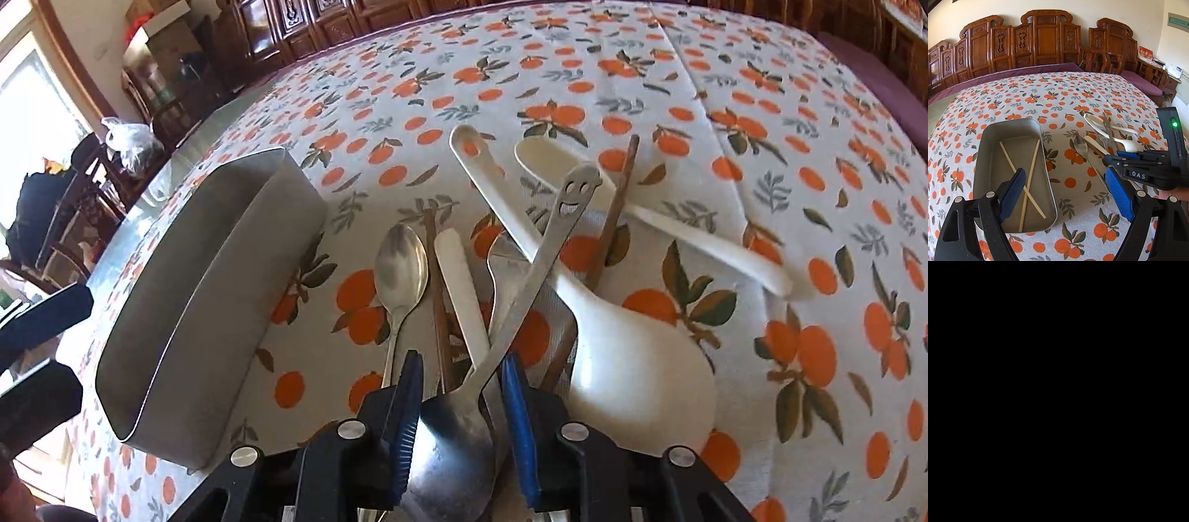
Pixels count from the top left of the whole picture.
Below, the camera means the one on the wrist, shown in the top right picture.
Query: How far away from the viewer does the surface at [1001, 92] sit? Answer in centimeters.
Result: Around 45.7 cm
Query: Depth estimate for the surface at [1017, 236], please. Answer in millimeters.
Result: Around 134 mm
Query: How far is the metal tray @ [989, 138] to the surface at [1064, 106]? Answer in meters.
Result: Around 0.238 m
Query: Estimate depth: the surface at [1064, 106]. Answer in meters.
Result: Around 0.382 m
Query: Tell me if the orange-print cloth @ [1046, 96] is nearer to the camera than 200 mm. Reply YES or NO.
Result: NO
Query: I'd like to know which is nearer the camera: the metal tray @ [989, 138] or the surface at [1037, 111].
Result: The metal tray @ [989, 138]
